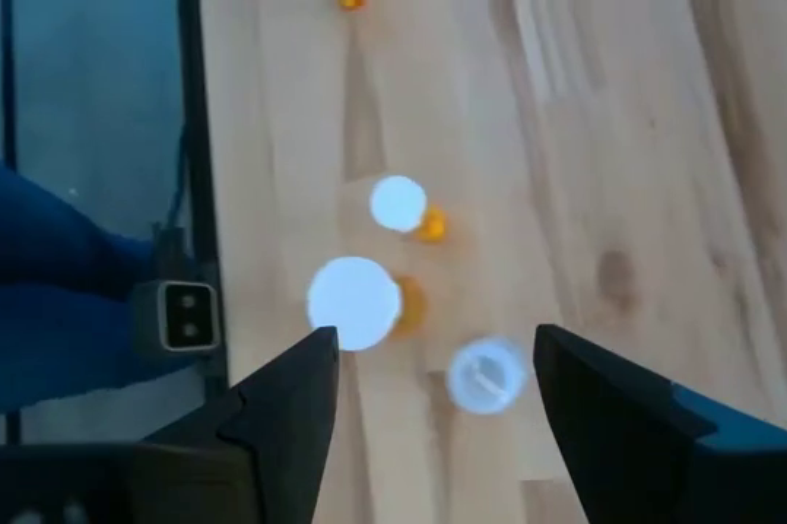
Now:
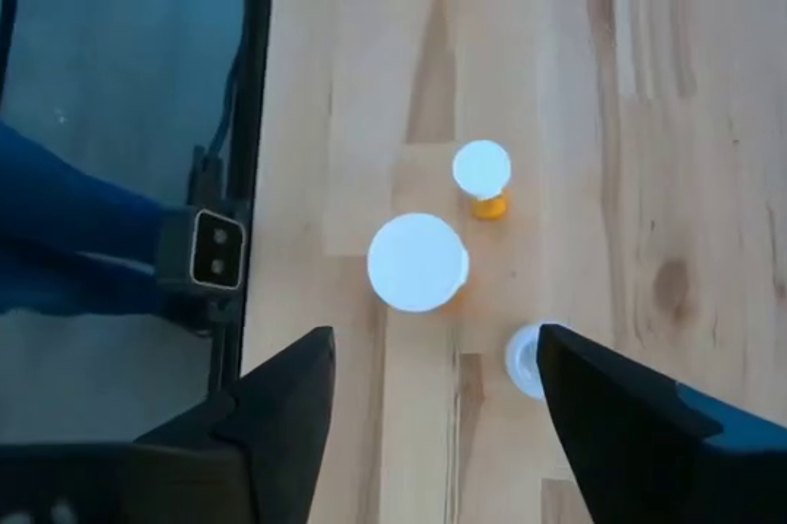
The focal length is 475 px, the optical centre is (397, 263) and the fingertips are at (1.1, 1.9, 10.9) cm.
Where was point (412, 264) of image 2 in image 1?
[348, 306]
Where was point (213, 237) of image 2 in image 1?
[182, 303]
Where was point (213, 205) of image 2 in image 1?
[180, 271]
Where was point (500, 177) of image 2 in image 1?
[416, 210]
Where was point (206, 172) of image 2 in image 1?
[166, 245]
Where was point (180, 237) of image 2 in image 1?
[150, 311]
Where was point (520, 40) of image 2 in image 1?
[434, 63]
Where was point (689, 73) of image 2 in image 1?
[598, 62]
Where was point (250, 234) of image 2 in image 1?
[220, 292]
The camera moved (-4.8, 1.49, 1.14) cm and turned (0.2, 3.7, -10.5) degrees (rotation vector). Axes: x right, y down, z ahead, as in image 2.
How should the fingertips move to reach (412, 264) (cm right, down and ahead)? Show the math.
Same point in image 1: (348, 306)
Lens distortion: small
Without the rotation = (348, 306) rotated by (-0.2, -3.7, 10.5) degrees = (310, 296)
Parallax in x = 310 - 412 = -102 px
Pixels from centre = 310 - 397 = -87 px
Depth = (focal length * move right - pixels from centre * move ahead) / parallax = (475 * (-4.8) - (-87) * 1.14) / (-102) = (-2280 - (-99.18)) / (-102) = -2180.82 / (-102) = 21.4 cm
Right of the camera = (x - centre x) * depth / focal length = (412 - 397) * 21.4 / 475 = 0.7 cm
Down from the camera = (y - centre y) * depth / focal length = (264 - 263) * 21.4 / 475 = 0.0 cm
Offset = (right, down, depth) - fingertips = (0.7, 0.0, 21.4) - (1.1, 1.9, 10.9) = (-0.4, -1.9, 10.5) cm
Between the fingers? no
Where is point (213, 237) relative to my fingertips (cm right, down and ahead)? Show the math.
Same point in image 1: (182, 303)
Lens distortion: small
Without the rotation = (182, 303) rotated by (-0.2, -3.7, 10.5) degrees = (140, 262)
Parallax in x = 140 - 213 = -73 px
Pixels from centre = 140 - 397 = -257 px
Depth = (focal length * move right - pixels from centre * move ahead) / parallax = (475 * (-4.8) - (-257) * 1.14) / (-73) = (-2280 - (-292.98)) / (-73) = -1987.02 / (-73) = 27.2 cm
Right of the camera = (x - centre x) * depth / focal length = (213 - 397) * 27.2 / 475 = -10.5 cm
Down from the camera = (y - centre y) * depth / focal length = (237 - 263) * 27.2 / 475 = -1.5 cm
Offset = (right, down, depth) - fingertips = (-10.5, -1.5, 27.2) - (1.1, 1.9, 10.9) = (-11.6, -3.4, 16.3) cm
Between the fingers? no
